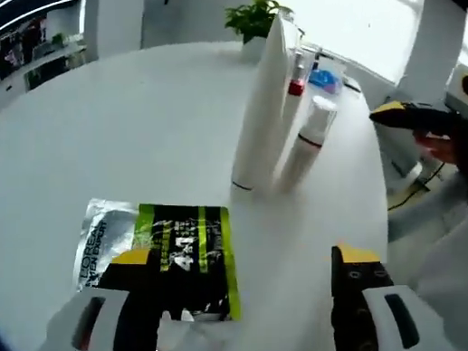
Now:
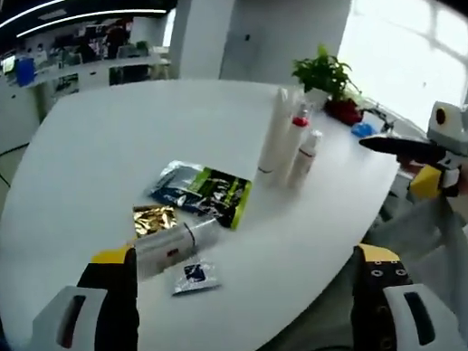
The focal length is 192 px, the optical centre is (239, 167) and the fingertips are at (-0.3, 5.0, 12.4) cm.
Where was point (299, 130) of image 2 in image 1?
[296, 103]
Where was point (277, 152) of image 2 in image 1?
[268, 150]
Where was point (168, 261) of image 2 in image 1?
out of view
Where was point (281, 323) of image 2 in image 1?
out of view
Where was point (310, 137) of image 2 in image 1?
[317, 114]
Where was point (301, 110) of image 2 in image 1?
[296, 67]
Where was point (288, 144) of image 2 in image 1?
[281, 130]
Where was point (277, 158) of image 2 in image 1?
[267, 160]
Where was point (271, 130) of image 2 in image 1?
[254, 113]
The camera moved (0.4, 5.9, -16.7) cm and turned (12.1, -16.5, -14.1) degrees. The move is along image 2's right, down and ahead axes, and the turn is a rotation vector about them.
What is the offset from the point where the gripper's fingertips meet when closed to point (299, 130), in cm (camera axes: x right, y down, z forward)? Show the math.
Match in image 1: (296, 103)
Lens distortion: small
Corrected for the turn = (296, 103) rotated by (-12.1, 16.5, 14.1) degrees = (371, 164)
Disparity in x = 371 - 299 = 72 px
Pixels from centre = 371 - 239 = 132 px
Depth = (focal length × move right - pixels from centre × move ahead) / disparity = (192 × 0.4 - 132 × (-16.7)) / 72 = (76.8 - (-2204.4)) / 72 = 2281.2 / 72 = 31.7 cm
Right of the camera ≈ 10.3 cm
Down from the camera ≈ -6.4 cm
Offset = (right, down, depth) - fingertips = (10.3, -6.4, 31.7) - (-0.3, 5.0, 12.4) = (10.6, -11.4, 19.3) cm
Is that point where the fingertips would close? no
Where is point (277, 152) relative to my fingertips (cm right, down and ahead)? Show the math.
Match in image 1: (268, 150)
Lens distortion: small
Corrected for the turn = (268, 150) rotated by (-12.1, 16.5, 14.1) degrees = (327, 207)
Disparity in y = 207 - 152 = 55 px
Pixels from centre = 207 - 167 = 40 px
Depth = (focal length × move down - pixels from centre × move ahead) / disparity = (192 × 5.9 - 40 × (-16.7)) / 55 = (1132.8 - (-668)) / 55 = 1800.8 / 55 = 32.7 cm
Right of the camera ≈ 6.6 cm
Down from the camera ≈ -2.7 cm
Offset = (right, down, depth) - fingertips = (6.6, -2.7, 32.7) - (-0.3, 5.0, 12.4) = (6.9, -7.7, 20.3) cm
Is that point where the fingertips would close? no
